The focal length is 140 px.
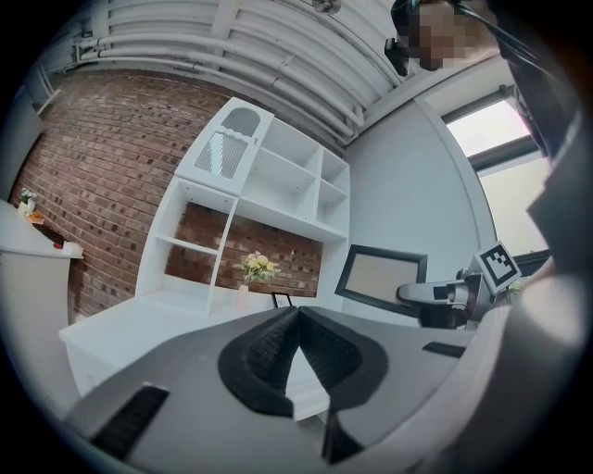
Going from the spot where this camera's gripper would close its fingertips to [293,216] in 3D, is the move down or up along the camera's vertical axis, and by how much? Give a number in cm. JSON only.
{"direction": "up", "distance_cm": 15.1}

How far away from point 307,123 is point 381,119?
2.882 ft

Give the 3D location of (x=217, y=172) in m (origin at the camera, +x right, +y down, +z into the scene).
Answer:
(-0.332, -0.270, 0.522)

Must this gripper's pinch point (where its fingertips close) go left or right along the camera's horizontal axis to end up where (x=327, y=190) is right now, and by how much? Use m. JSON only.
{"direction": "right", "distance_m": 0.212}

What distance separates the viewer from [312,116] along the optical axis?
3.856ft

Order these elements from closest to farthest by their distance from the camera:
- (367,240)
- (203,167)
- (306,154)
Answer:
1. (203,167)
2. (306,154)
3. (367,240)

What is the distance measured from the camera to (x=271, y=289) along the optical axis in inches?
34.62

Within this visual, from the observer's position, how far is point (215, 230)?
75.5 cm

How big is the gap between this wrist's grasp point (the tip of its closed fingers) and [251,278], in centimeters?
59.3

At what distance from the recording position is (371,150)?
1.248 meters

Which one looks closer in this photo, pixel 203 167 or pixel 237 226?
pixel 203 167

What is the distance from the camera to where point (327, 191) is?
927mm

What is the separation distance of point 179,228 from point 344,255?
989 millimetres

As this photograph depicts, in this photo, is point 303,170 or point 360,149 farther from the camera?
point 360,149

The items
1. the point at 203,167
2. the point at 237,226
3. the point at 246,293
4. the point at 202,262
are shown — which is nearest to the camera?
the point at 203,167

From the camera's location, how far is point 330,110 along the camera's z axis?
1294 millimetres

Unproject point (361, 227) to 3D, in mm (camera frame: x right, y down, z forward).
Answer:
(579, -75, 1147)

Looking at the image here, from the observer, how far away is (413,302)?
162mm

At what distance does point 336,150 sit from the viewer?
1550 mm

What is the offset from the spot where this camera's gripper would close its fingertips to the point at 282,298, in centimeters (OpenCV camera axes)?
(-8.5, 31.6, 66.8)

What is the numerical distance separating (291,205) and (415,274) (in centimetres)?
85.3

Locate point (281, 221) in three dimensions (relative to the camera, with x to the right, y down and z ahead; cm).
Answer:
(-7.8, -7.8, 76.7)

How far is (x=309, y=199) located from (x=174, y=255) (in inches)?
32.99

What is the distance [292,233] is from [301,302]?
0.483 m

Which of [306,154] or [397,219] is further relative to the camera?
[306,154]

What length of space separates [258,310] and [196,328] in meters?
0.384

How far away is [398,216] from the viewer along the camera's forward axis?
2.890ft
